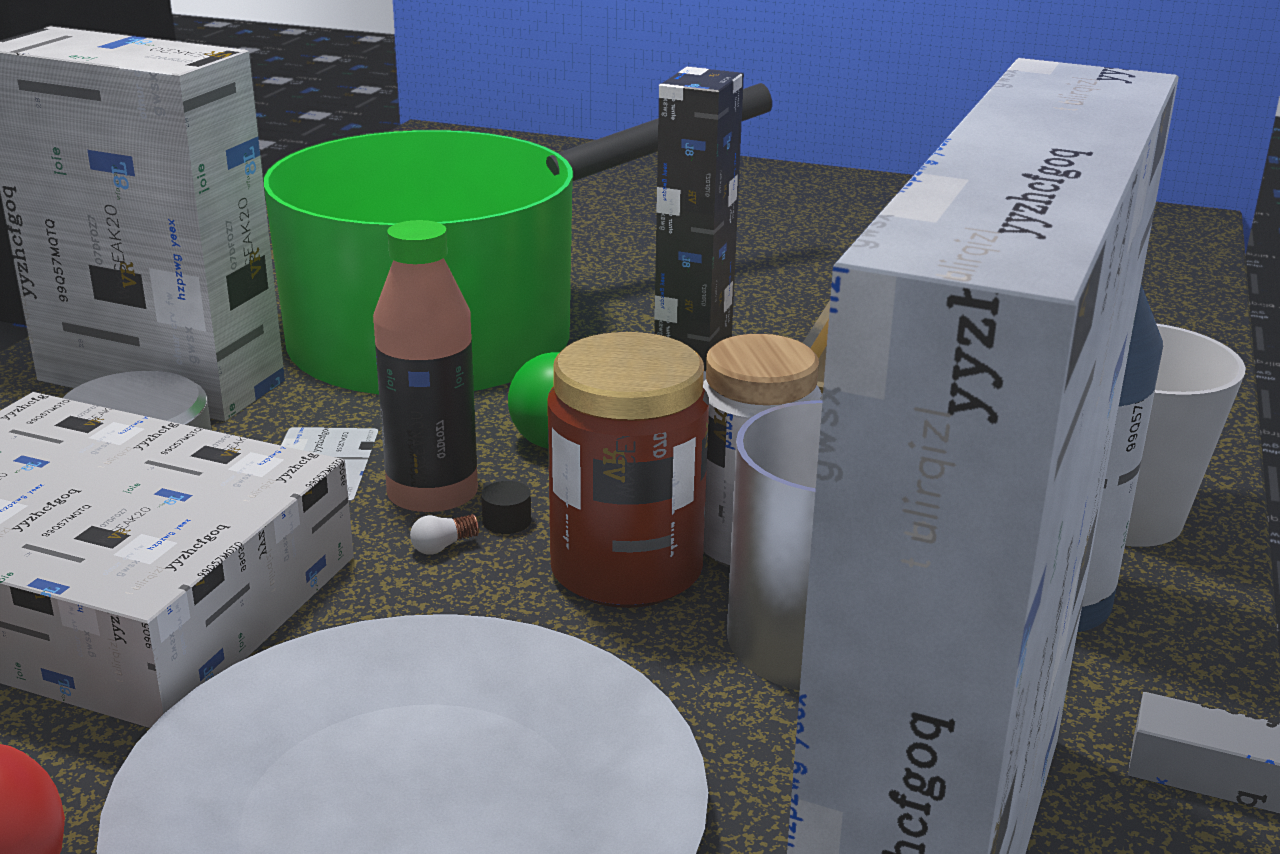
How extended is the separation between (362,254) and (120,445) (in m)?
0.206

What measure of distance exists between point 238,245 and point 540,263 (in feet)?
0.607

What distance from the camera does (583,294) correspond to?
108.2cm

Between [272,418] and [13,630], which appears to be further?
[272,418]

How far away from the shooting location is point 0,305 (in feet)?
10.270

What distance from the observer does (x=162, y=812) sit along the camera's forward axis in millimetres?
572

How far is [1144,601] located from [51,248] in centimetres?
65.6

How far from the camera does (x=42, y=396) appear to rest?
0.790 meters

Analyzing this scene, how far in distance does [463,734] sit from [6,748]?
0.597ft

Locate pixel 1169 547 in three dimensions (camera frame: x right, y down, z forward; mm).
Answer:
(281, 64, 779)

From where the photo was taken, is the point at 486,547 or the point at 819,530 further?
the point at 486,547

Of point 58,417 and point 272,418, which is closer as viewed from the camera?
point 58,417

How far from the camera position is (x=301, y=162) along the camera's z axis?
100.1cm

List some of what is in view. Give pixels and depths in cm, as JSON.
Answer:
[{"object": "cap", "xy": [506, 507], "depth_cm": 77.5}, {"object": "box", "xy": [139, 212], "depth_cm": 84.7}]

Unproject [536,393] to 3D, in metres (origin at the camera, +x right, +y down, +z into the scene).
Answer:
(-0.059, -0.019, 0.835)

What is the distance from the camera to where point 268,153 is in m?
4.250

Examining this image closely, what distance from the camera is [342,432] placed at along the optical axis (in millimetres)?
882

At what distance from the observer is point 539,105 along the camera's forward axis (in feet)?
4.716
